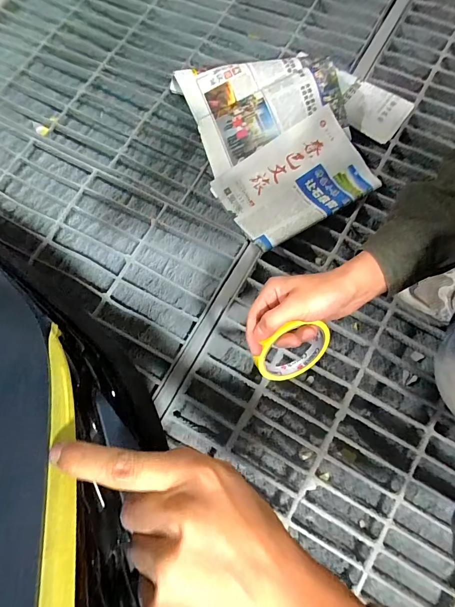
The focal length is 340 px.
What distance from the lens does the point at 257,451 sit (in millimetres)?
615

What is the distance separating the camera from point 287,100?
64.6cm

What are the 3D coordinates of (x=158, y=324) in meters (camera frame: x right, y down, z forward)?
(-0.132, 0.041, 0.645)

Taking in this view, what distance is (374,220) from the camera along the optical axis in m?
0.649

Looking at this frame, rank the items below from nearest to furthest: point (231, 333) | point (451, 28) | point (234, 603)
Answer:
point (234, 603) < point (231, 333) < point (451, 28)

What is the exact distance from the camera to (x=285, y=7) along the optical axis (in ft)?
2.500

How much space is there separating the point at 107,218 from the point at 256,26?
56.7cm

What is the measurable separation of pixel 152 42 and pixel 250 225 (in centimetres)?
56.3

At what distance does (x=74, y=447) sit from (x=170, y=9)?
40.94 inches

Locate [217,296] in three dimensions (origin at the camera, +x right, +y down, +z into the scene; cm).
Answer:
(-1.9, -1.3, 62.5)

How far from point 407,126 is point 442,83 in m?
0.117

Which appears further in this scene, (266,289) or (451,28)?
(451,28)

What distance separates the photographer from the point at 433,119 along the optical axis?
26.51 inches

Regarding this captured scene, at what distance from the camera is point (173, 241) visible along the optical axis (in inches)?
28.50

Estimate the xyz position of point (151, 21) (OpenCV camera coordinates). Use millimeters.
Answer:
(-187, -694, 827)

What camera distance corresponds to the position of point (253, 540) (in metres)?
0.172

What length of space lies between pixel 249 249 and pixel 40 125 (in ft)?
2.016

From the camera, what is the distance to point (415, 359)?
0.613 m

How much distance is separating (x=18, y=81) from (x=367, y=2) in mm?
817

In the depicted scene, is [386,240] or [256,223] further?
[256,223]

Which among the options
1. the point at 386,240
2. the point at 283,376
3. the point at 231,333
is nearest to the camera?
the point at 386,240

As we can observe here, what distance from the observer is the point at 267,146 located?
0.653m

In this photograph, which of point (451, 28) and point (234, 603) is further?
point (451, 28)
